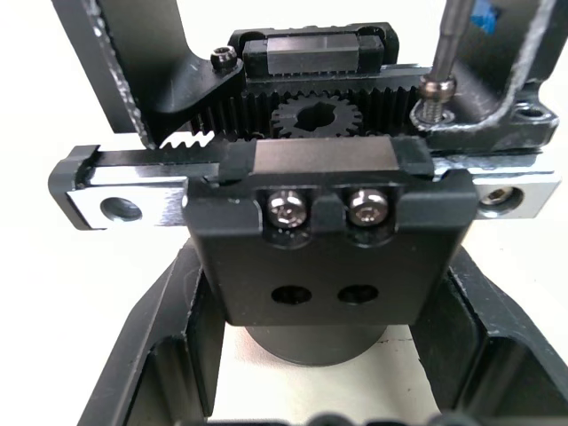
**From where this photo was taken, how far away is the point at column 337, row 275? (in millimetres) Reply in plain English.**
From the lens, the point at column 337, row 275 is about 54 millimeters away.

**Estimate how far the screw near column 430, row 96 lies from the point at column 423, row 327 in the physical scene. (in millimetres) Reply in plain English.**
In the real scene, the point at column 423, row 327 and the screw near column 430, row 96 are separated by 48 millimeters, point to point.

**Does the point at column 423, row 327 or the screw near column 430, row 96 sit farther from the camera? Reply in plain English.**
Of the point at column 423, row 327 and the screw near column 430, row 96, the more remote from the camera is the point at column 423, row 327.

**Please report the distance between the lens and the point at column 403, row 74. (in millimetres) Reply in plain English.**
The camera sees the point at column 403, row 74 at a depth of 72 millimeters.

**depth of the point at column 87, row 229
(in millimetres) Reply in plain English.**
Measured from the camera, the point at column 87, row 229 is 63 millimeters away.

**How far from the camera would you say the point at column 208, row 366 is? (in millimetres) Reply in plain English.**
Looking through the camera, the point at column 208, row 366 is about 66 millimeters away.

